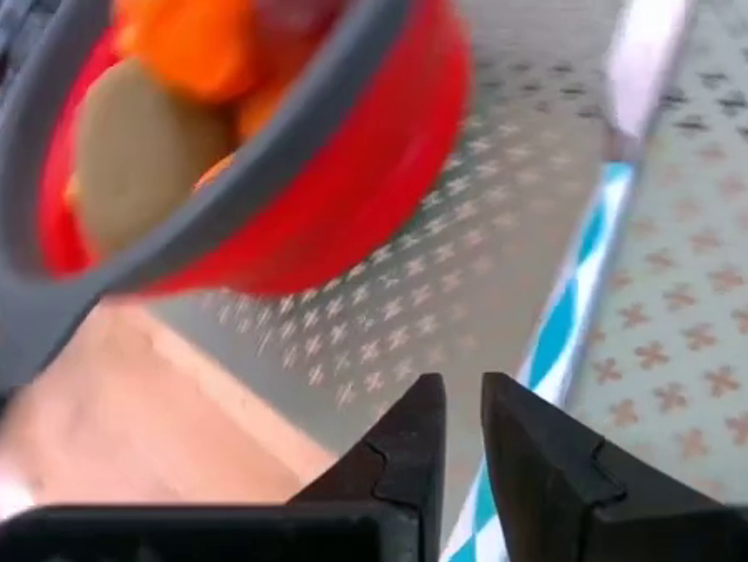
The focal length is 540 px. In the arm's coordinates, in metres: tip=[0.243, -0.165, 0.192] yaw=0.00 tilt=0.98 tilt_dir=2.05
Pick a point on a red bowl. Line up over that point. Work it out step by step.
Red bowl: pixel (348, 200)
Going straight down, the gripper lands at: (536, 433)
Offset right in the image ≈ -0.030 m
Offset up in the image ≈ 0.059 m
Image right, in the arm's axes = (cos(yaw), sin(yaw)) = (cos(0.00), sin(0.00)) = (1.000, 0.000)
Image up, in the arm's axes = (-sin(yaw), cos(yaw)) = (0.000, 1.000)
Move = offset right · image right + offset up · image up = -0.030 · (1.000, 0.000) + 0.059 · (0.000, 1.000) = (-0.030, 0.059) m
New position = tip + move = (0.243, -0.165) + (-0.030, 0.059) = (0.213, -0.106) m
Distance to move = √((-0.030)² + 0.059²) = 0.066 m
Lined up before the move (within 0.02 m)? 0.066 ≥ 0.02, so no
